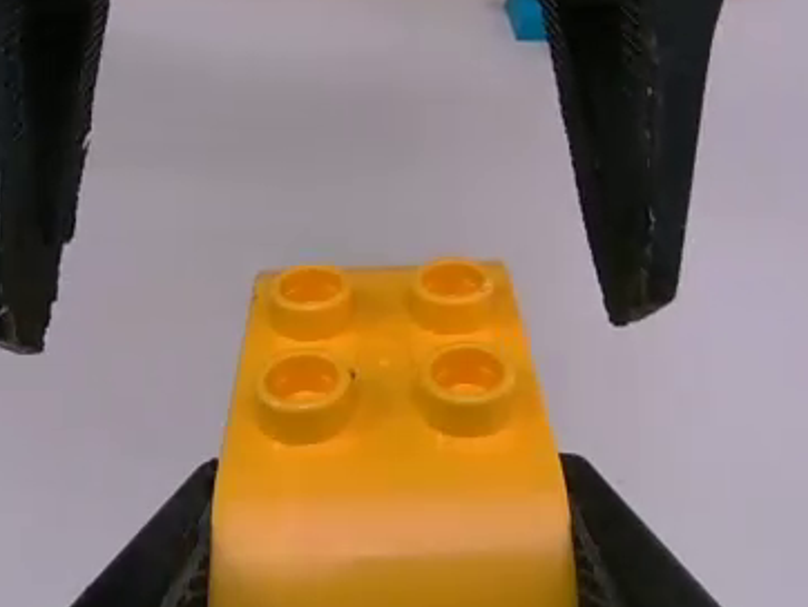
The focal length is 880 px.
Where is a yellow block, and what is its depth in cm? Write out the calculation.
Pixel: (391, 534)
Edge pixels: (217, 485), (563, 485)
Apparent size = 563 - 217 = 346 px
True size ≈ 3.1 cm
Distance = focal length * true size / apparent size = 880 * 3.1 / 346 = 7.9 cm
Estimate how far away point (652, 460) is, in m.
0.328
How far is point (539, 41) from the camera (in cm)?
48.2
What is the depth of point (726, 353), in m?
0.362
